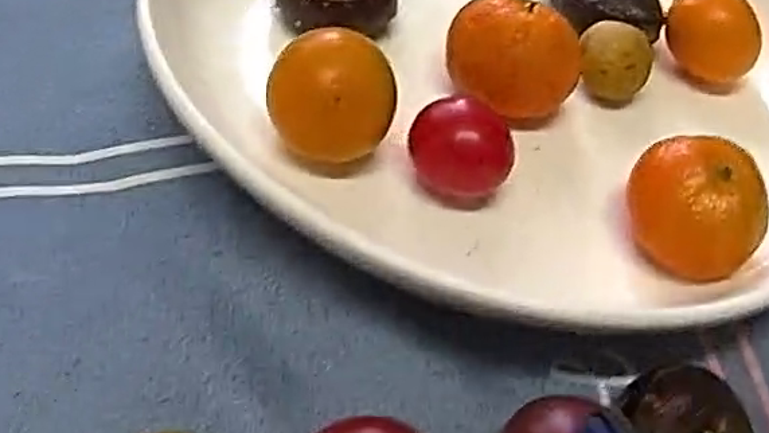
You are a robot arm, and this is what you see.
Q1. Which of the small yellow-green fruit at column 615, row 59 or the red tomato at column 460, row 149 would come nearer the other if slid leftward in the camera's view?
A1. The small yellow-green fruit

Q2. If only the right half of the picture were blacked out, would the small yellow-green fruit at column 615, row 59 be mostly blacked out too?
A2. Yes

